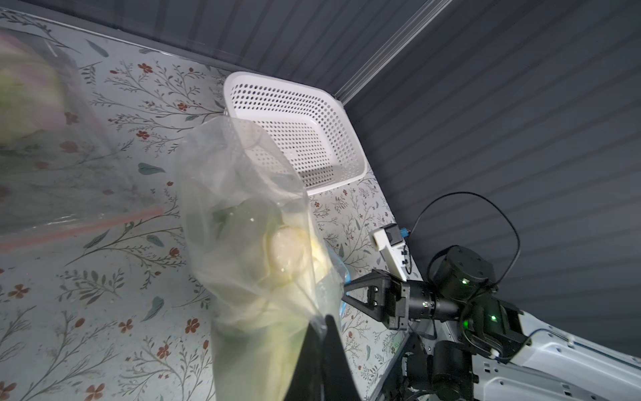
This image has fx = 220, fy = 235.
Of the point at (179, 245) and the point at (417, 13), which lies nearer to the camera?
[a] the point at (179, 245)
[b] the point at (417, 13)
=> a
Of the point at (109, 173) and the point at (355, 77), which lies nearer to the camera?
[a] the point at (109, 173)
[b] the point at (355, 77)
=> a
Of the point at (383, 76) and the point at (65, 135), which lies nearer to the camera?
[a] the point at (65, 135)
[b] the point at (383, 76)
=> a
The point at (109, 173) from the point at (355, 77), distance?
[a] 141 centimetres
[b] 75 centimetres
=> b
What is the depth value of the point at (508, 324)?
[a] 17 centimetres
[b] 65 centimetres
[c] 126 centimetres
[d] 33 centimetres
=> d
